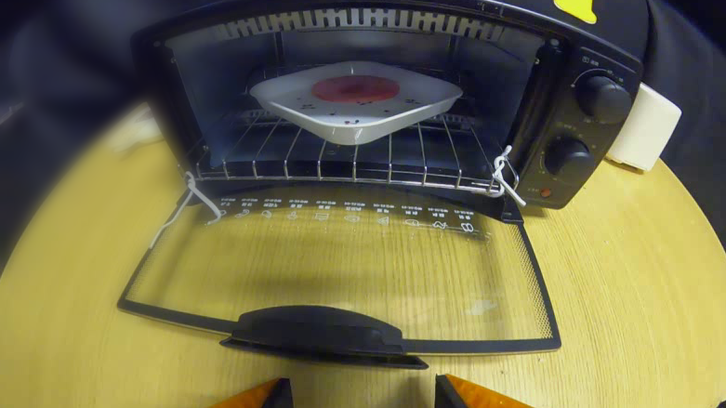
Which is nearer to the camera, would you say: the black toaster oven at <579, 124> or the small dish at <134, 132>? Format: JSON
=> {"answer": "black toaster oven"}
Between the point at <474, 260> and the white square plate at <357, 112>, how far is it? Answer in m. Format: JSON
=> {"answer_m": 0.150}
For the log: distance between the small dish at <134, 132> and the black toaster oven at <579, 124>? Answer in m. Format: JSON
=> {"answer_m": 0.557}
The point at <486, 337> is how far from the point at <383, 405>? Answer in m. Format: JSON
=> {"answer_m": 0.081}
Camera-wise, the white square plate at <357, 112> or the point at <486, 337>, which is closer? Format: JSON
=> {"answer": "point at <486, 337>"}
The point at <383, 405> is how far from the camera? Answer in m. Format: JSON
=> {"answer_m": 0.133}
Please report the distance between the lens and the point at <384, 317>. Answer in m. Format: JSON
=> {"answer_m": 0.174}
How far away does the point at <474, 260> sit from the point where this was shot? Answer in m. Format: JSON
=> {"answer_m": 0.212}
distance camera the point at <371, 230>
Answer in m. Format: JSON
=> {"answer_m": 0.232}
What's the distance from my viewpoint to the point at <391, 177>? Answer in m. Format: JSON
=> {"answer_m": 0.221}
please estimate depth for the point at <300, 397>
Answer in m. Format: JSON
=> {"answer_m": 0.136}
